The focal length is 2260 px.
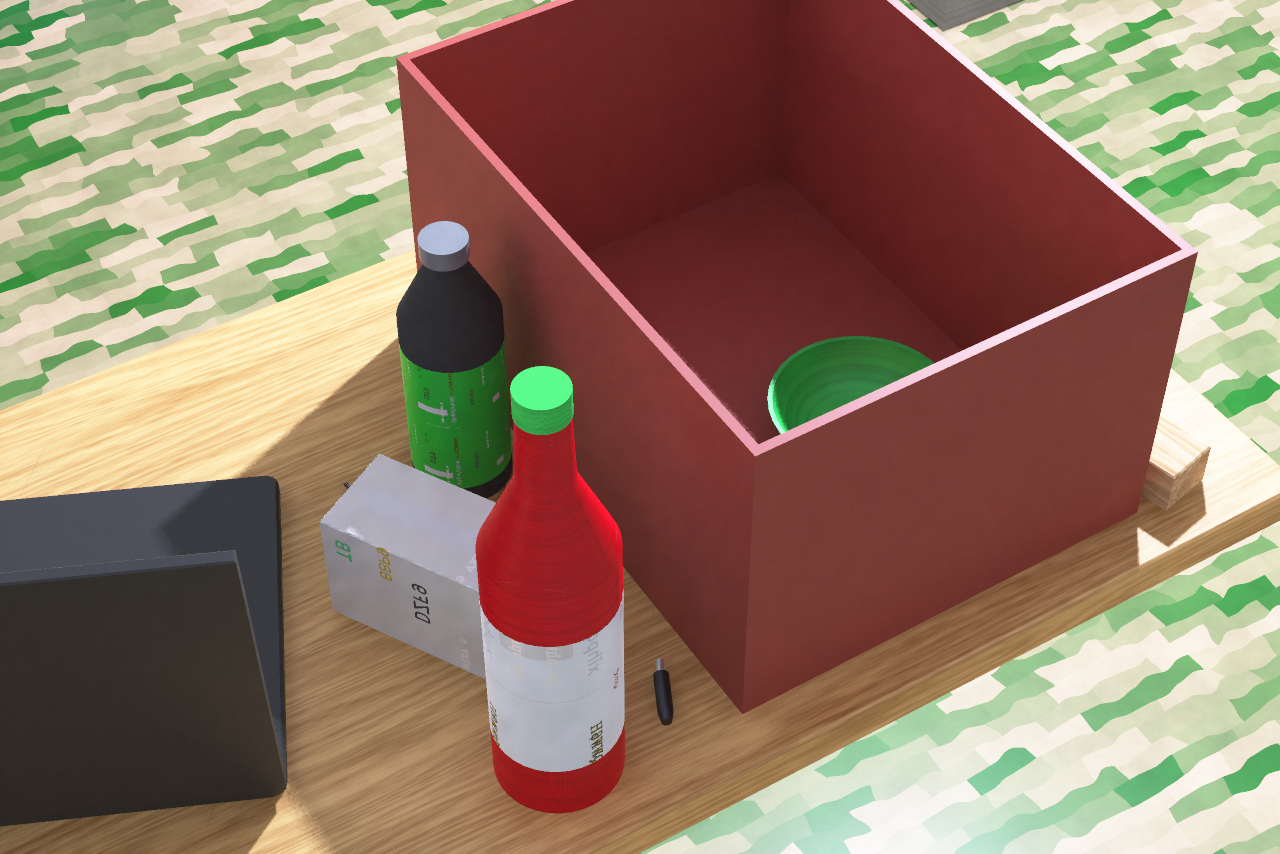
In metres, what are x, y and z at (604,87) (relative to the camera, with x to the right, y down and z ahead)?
(-0.024, -0.226, 1.506)

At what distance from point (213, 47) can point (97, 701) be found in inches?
77.31

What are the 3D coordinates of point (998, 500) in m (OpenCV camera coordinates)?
(0.210, 0.043, 1.327)

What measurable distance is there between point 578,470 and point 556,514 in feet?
0.924

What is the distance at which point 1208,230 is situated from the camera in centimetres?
275.1

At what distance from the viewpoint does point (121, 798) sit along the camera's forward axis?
1.260 meters

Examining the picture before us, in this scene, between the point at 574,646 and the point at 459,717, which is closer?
the point at 574,646

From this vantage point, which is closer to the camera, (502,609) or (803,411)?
(502,609)

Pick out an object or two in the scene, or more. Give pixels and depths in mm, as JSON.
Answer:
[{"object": "bottle", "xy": [552, 614], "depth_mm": 1148}, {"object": "box", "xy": [409, 560], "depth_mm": 1297}]

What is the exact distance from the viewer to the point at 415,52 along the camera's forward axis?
4.608ft

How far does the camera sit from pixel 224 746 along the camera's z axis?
1232 mm

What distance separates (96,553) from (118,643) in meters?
0.261

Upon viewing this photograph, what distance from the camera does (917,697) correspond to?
1350 mm

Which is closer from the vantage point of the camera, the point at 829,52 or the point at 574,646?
the point at 574,646

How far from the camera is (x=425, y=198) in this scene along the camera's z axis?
57.31 inches

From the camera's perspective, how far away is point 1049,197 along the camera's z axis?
136.9 cm

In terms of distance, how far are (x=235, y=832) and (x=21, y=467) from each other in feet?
1.080

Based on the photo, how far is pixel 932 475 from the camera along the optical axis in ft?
4.166
